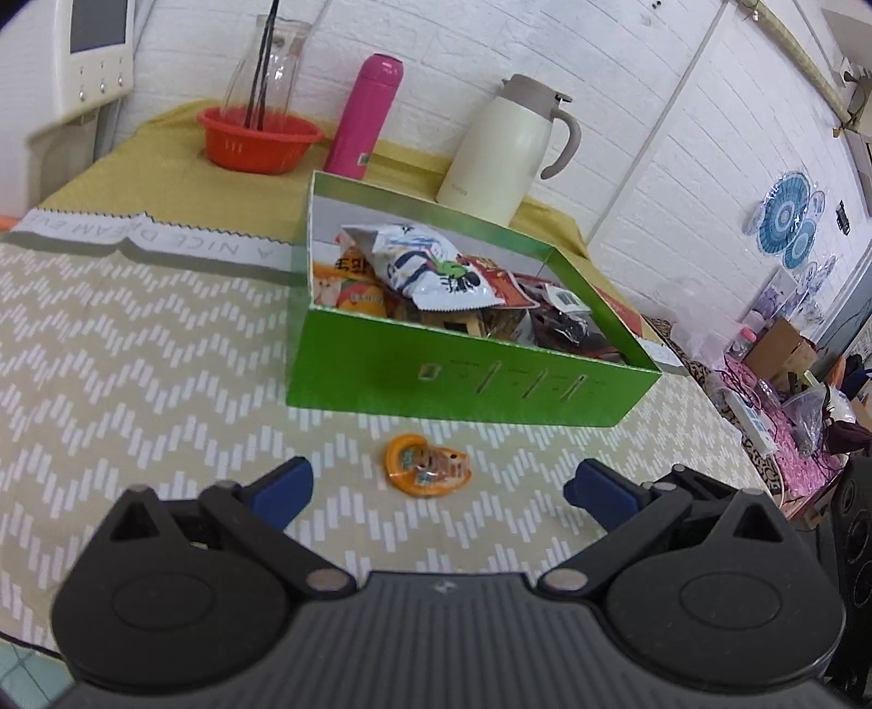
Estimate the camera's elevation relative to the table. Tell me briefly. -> The camera is 17.8 centimetres above the table.
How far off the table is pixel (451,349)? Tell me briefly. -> Relative to the table, the height of pixel (451,349) is 6.0 centimetres.
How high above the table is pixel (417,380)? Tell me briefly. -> Measured up from the table, pixel (417,380) is at 3.4 centimetres.
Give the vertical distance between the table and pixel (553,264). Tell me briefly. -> Pixel (553,264) is 5.3 centimetres above the table.
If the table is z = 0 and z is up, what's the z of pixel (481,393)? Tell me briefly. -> Pixel (481,393) is 2.9 centimetres above the table.
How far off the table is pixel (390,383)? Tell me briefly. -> Measured up from the table, pixel (390,383) is at 2.8 centimetres.
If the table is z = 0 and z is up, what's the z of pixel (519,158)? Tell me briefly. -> Measured up from the table, pixel (519,158) is at 12.5 centimetres.
